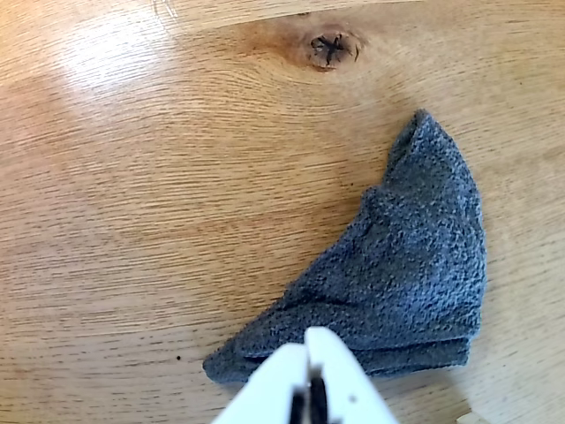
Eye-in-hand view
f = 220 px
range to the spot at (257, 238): 10.6 cm
